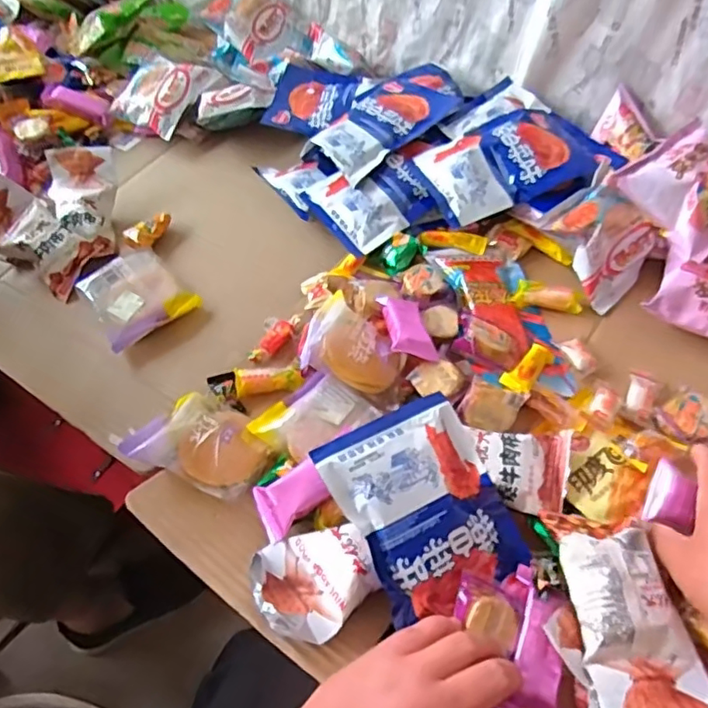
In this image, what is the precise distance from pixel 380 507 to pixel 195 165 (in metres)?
0.54

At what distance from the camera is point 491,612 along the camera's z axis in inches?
15.56

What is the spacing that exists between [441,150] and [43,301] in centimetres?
46.9

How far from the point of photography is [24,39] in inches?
34.36

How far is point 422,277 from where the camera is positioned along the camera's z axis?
1.952 ft

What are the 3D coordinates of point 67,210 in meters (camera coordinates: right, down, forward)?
(-0.328, -0.164, 0.673)

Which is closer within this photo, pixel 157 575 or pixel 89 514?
pixel 89 514

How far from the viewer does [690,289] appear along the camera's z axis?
53.1 cm

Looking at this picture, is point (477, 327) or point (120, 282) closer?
point (477, 327)

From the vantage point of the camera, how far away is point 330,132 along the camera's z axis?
0.66m

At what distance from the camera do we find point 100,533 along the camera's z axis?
73.0cm

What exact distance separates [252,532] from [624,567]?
26.4cm

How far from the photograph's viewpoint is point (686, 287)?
1.744 ft

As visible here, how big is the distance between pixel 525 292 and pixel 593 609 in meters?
0.31

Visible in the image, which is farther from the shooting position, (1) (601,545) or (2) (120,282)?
(2) (120,282)

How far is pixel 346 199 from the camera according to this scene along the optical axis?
0.65 metres

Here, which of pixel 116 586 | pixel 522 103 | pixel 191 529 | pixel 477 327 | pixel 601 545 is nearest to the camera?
pixel 601 545

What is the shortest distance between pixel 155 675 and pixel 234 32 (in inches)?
35.78

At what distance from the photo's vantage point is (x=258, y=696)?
0.39 m

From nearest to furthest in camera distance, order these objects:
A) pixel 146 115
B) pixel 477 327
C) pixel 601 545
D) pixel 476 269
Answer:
1. pixel 601 545
2. pixel 477 327
3. pixel 476 269
4. pixel 146 115

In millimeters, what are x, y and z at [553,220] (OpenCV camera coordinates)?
(193, -130, 569)

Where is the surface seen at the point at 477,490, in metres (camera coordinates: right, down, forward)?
(0.092, 0.101, 0.438)

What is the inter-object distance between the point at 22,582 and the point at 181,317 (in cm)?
36.3
